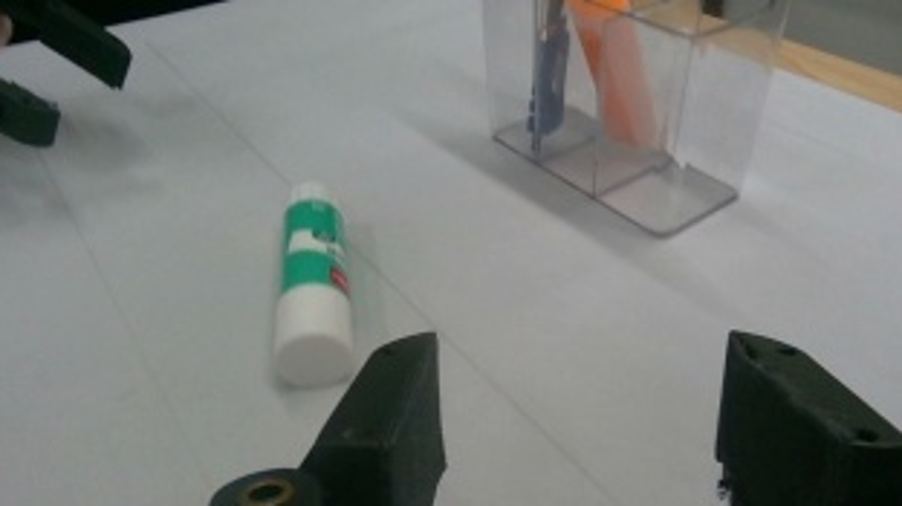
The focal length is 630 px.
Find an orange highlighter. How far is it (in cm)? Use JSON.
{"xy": [614, 44], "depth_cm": 23.9}
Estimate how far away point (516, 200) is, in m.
0.297
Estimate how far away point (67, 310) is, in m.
0.248
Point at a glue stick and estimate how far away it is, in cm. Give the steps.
Position in the image: (316, 359)
Opposite edges: (284, 284), (348, 284)
Size in the image = 348 - 284 = 64 px
Physical size ≈ 2.1 cm
Depth = focal length · physical size / size in the image = 630 · 2.1 / 64 = 20.7 cm
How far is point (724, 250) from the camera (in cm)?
26.8
